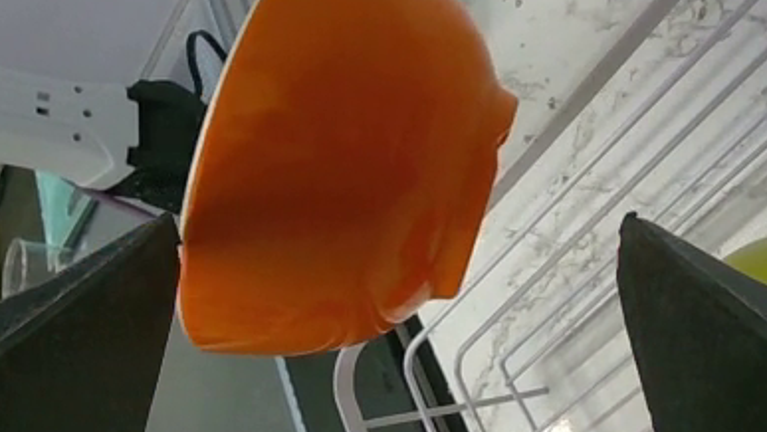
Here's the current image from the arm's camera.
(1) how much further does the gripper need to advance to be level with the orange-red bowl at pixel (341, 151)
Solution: About 1.6 centimeters along the axis.
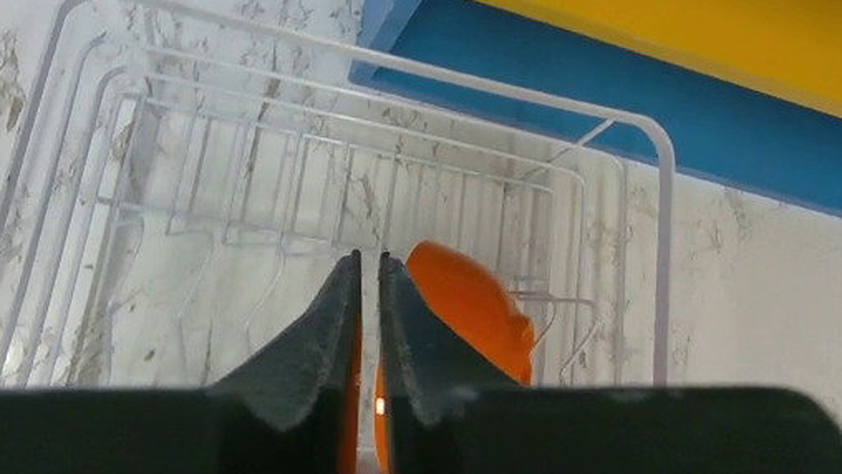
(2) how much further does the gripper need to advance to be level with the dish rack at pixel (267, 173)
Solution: About 18.2 centimeters along the axis.
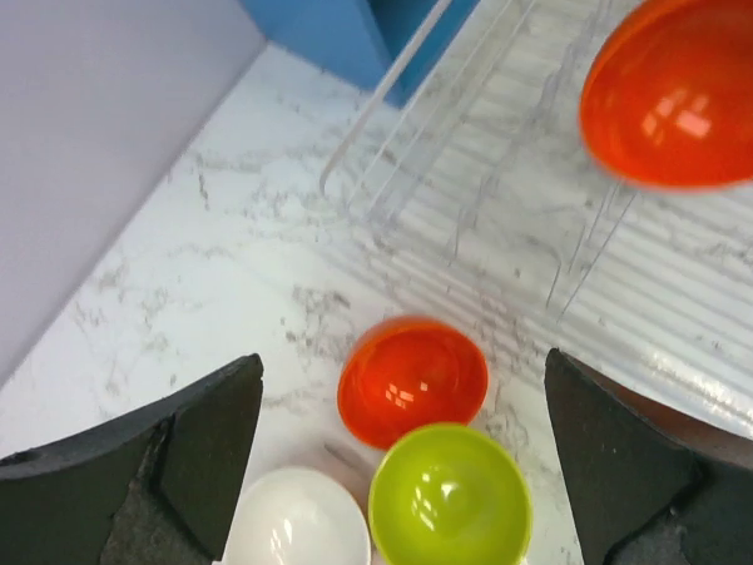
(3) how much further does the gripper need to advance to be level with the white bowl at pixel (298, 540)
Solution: About 2.3 centimeters along the axis.
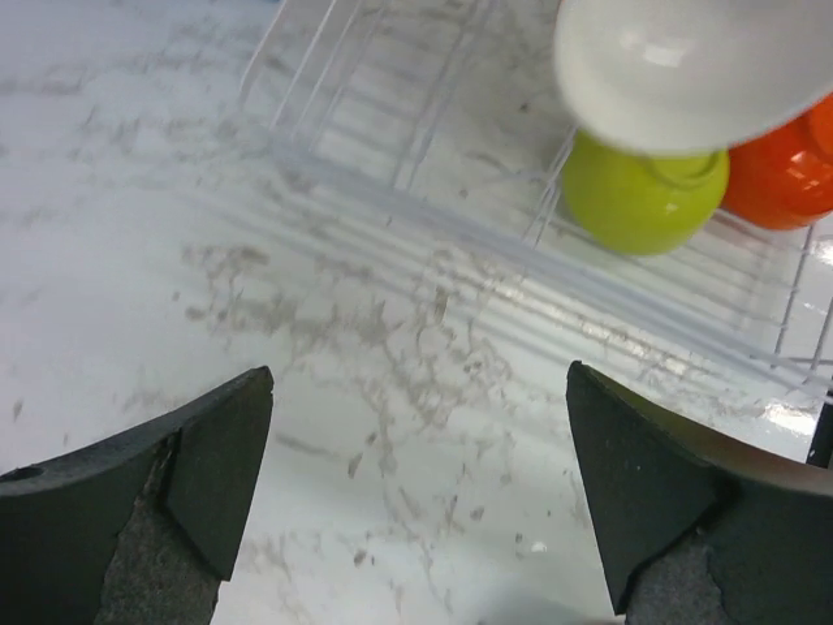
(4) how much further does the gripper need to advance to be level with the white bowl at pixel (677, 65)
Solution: About 14.3 centimeters along the axis.
